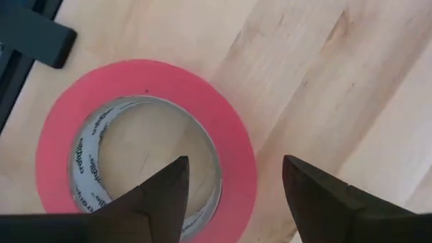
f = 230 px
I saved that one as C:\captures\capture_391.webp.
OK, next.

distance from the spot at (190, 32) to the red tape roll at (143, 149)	3.0 inches
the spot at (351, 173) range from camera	5.4 inches
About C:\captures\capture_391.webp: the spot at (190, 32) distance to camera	5.4 inches
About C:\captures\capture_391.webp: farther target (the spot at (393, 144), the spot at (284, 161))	the spot at (393, 144)
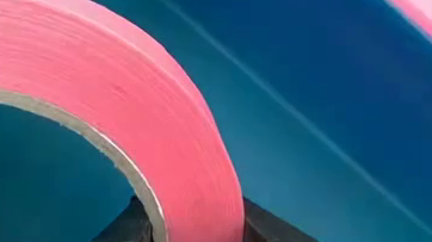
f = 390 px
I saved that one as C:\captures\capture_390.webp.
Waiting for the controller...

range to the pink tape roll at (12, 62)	2.5 inches
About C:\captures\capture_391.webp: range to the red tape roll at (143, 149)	5.6 inches
